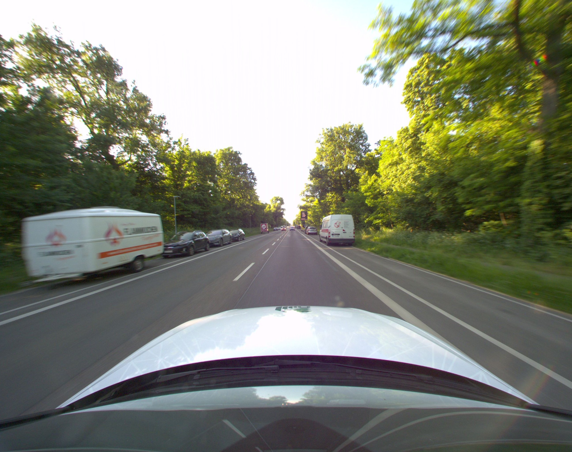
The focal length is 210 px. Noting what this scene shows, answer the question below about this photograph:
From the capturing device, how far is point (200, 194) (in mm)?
33840

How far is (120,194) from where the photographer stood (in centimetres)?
1601

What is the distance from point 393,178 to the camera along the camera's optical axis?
94.2ft

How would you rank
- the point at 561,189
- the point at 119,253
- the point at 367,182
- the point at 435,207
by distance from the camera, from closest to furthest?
the point at 119,253 < the point at 561,189 < the point at 435,207 < the point at 367,182

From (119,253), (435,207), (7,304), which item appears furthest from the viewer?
(435,207)

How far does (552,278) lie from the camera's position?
437 centimetres

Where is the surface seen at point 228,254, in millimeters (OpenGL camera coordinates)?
(-3698, -1740, -12870)

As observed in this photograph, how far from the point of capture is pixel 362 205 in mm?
32648

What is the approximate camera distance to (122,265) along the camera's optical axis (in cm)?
788

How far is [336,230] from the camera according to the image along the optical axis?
16.3 metres

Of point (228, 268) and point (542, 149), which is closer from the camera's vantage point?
point (228, 268)

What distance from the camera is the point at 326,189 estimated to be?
4848 centimetres

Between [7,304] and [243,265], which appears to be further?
[243,265]

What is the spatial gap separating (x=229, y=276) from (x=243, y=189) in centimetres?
5879

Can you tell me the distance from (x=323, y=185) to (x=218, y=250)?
37.2 meters

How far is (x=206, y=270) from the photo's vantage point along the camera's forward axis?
26.0 feet

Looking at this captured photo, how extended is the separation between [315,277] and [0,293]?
9159 millimetres

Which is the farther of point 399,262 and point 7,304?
point 399,262

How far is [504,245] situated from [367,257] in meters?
5.73

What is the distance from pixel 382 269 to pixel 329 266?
187 centimetres

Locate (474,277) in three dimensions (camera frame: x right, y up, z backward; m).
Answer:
(5.17, -1.46, -5.99)

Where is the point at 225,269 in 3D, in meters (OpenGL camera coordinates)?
(-2.39, -1.63, -7.93)

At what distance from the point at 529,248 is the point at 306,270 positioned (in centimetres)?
984
